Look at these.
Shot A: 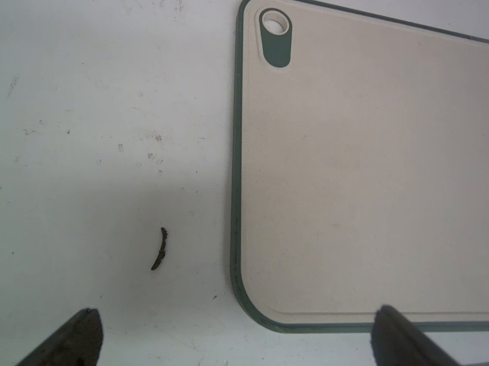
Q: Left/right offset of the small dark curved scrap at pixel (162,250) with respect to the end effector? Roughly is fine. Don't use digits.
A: Five centimetres left
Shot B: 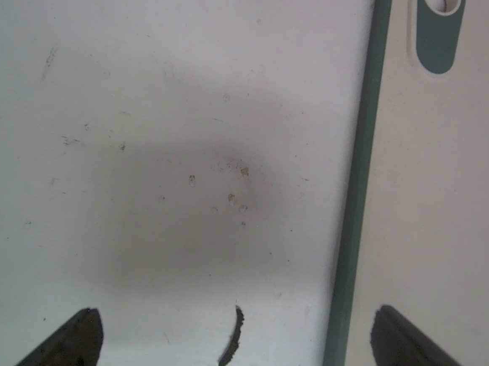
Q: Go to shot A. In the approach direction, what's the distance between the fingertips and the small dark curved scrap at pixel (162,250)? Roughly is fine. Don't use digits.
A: Eight centimetres
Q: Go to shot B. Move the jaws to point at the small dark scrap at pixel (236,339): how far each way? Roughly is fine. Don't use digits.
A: Zero centimetres left, then four centimetres down
